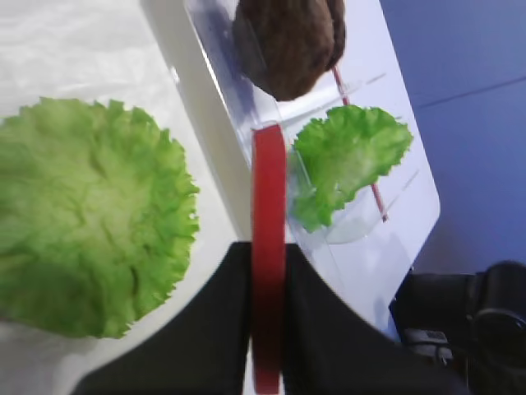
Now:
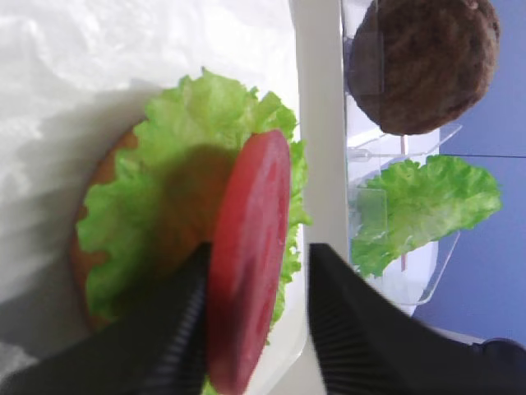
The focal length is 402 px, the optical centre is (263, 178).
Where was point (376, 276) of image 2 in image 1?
[327, 226]
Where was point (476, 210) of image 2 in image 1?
[386, 145]
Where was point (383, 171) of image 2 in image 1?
[299, 134]
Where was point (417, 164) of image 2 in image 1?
[321, 120]
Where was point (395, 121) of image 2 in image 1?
[281, 90]
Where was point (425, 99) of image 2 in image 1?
[293, 65]
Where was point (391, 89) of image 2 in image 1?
[270, 64]
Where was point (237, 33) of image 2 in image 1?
[96, 61]
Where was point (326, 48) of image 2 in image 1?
[189, 49]
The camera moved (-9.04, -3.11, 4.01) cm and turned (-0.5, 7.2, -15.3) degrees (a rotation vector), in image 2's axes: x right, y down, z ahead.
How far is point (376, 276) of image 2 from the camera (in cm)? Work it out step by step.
Same point in image 1: (327, 226)
Lens distortion: small
With the camera's turn undone = (327, 226) rotated by (0.5, -7.2, 15.3) degrees = (262, 230)
Shift in x = 262 − 376 = -114 px
Pixels from centre = 262 − 263 = -1 px
Depth = (focal length × move right − pixels from centre × move ahead) / shift = (402 × (-9.04) − (-1) × 4.01) / (-114) = (-3634.08 − (-4.01)) / (-114) = -3630.07 / (-114) = 31.8 cm
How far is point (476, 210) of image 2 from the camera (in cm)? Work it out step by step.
Same point in image 1: (386, 145)
Lens distortion: small
With the camera's turn undone = (386, 145) rotated by (0.5, -7.2, 15.3) degrees = (338, 169)
Shift in x = 338 − 476 = -138 px
Pixels from centre = 338 − 263 = 75 px
Depth = (focal length × move right − pixels from centre × move ahead) / shift = (402 × (-9.04) − 75 × 4.01) / (-138) = (-3634.08 − 300.75) / (-138) = -3934.83 / (-138) = 28.5 cm
